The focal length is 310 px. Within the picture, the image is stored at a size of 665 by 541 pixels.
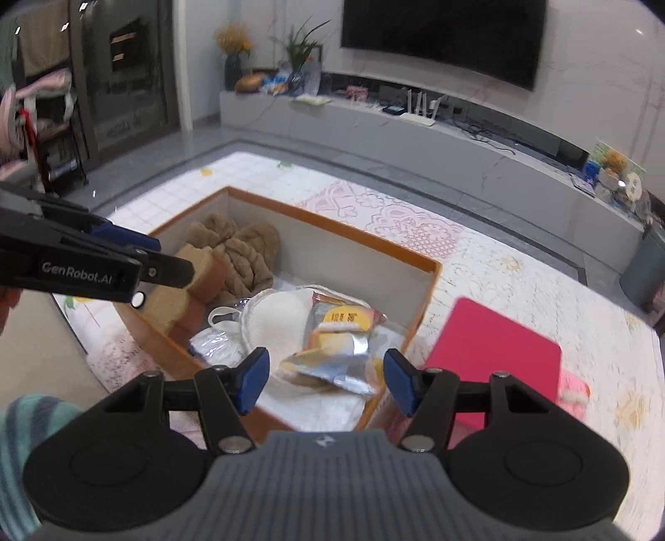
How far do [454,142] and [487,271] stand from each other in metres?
1.33

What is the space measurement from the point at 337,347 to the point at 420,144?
1674mm

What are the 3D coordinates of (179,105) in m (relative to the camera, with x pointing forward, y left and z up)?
(2.197, 1.311, 1.532)

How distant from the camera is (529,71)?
3.686ft

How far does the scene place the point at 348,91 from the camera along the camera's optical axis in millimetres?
1911

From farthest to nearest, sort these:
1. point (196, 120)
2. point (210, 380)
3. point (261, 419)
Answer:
point (196, 120) > point (261, 419) > point (210, 380)

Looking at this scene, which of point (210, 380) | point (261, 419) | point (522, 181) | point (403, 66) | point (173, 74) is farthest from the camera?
point (173, 74)

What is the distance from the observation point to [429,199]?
1.55 metres

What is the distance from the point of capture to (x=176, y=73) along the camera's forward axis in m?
1.97

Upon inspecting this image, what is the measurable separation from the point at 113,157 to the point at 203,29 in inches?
52.32

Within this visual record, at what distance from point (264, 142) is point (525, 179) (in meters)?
1.74

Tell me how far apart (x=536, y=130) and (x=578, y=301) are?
1535 millimetres

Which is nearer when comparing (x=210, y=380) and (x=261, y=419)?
(x=210, y=380)

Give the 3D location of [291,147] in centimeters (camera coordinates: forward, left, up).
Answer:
(199.3, 25.4, 91.0)

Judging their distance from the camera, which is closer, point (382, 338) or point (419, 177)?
point (382, 338)

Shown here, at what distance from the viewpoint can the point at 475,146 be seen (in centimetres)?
145.1

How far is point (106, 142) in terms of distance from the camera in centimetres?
186.1

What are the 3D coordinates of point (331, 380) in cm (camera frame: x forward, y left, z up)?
(26.6, -0.2, -8.9)

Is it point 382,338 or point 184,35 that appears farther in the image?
point 184,35

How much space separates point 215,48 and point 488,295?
9.456ft

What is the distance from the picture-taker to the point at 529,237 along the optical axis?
1383 millimetres

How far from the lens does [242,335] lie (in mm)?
288

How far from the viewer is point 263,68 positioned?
2.13 meters
